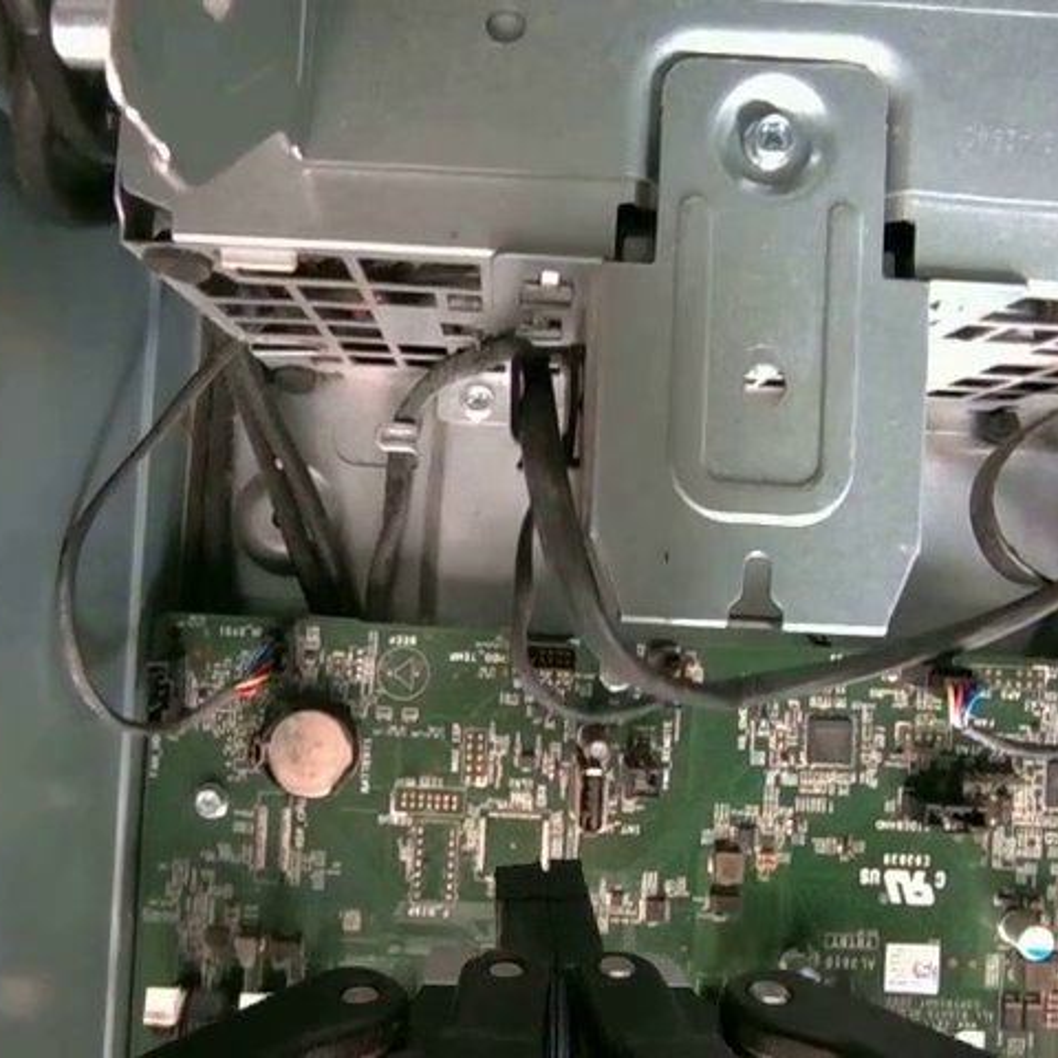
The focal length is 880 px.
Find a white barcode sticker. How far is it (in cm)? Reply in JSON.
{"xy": [909, 964], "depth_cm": 20.6}
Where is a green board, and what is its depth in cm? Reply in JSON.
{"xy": [772, 847], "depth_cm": 20.7}
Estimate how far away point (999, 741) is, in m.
0.191
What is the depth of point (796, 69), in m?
0.128
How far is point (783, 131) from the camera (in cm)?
12.7
